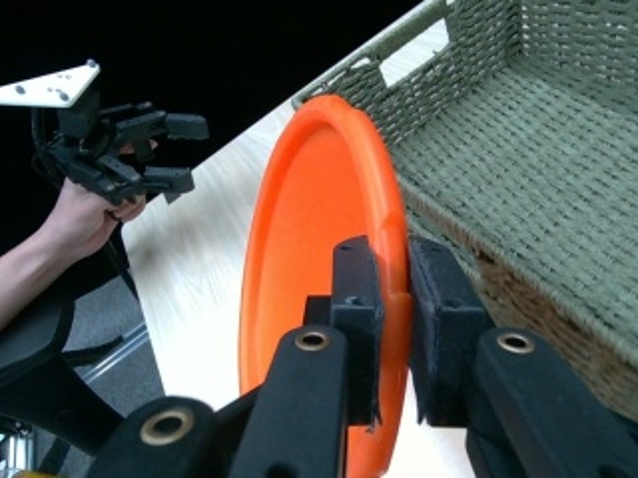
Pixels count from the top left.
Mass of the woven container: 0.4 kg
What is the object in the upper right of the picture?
It is a woven greenish-grey basket.

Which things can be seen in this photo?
An orange round object, black gripper jaws, a woven basket, a light-coloured table, a person's hand and arm, a black mechanical device and part of a chair are in view.

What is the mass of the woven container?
0.4 kg

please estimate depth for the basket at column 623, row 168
33 centimeters

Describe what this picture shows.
Black gripper jaws hold a round orange object by its rim above a light table, next to a woven basket, while a person's hand holds a black mechanical device on the left.

